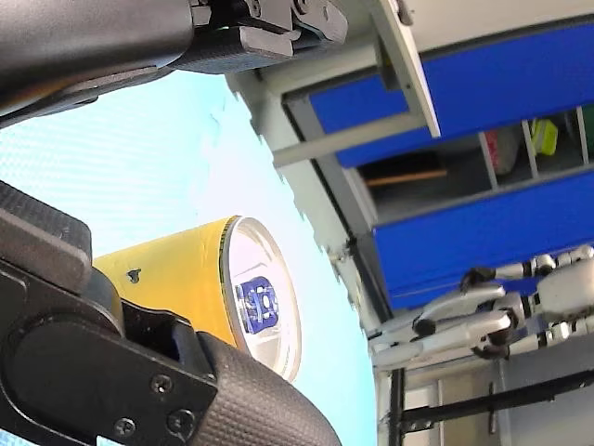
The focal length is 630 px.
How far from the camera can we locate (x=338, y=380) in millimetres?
761

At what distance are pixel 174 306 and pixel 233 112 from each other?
0.42m

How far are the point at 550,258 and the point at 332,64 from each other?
3.754 ft

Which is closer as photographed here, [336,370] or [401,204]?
[336,370]

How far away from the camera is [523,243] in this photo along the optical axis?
272.0 centimetres

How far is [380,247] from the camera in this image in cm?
293.6

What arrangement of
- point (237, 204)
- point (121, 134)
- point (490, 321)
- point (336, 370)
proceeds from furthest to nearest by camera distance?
point (490, 321), point (336, 370), point (237, 204), point (121, 134)

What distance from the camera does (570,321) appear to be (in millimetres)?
1984

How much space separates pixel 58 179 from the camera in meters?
0.33

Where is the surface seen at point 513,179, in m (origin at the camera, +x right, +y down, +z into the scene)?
(1.223, -0.335, 2.806)

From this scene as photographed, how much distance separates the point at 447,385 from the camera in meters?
2.67

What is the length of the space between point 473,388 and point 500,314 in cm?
81.5

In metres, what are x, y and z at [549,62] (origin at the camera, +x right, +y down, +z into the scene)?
(1.202, -0.774, 2.226)

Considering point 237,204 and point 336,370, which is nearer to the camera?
point 237,204

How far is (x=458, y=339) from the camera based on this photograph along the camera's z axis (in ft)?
6.46

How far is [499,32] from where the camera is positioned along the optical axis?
2212 mm

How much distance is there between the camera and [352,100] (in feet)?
8.23

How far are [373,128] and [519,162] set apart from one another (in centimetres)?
138.1

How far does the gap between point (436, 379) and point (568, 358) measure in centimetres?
63.8

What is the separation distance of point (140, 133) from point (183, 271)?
249mm

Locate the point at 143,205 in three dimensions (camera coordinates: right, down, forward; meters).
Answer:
(-0.076, -0.028, 0.404)

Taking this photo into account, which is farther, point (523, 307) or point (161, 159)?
point (523, 307)

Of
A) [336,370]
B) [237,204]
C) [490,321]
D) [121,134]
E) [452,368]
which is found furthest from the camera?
[452,368]
